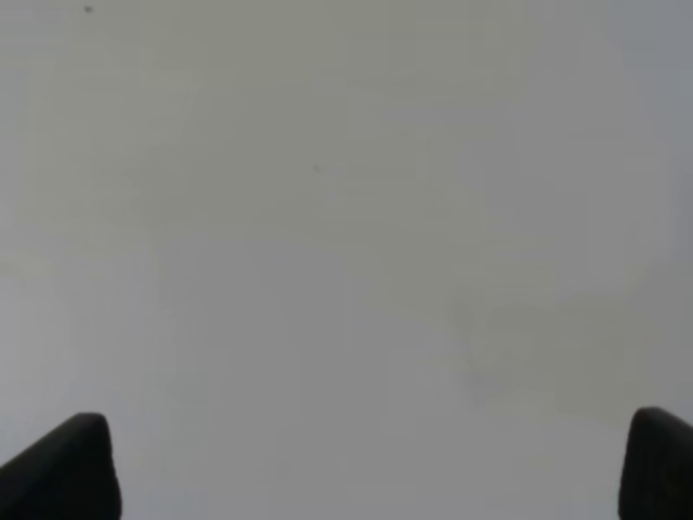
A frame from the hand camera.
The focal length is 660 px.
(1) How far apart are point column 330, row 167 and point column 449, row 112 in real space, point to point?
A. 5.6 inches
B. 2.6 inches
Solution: B. 2.6 inches
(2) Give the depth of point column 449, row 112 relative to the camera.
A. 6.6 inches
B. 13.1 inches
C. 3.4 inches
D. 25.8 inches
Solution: B. 13.1 inches
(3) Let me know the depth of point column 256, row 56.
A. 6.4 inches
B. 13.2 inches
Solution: B. 13.2 inches
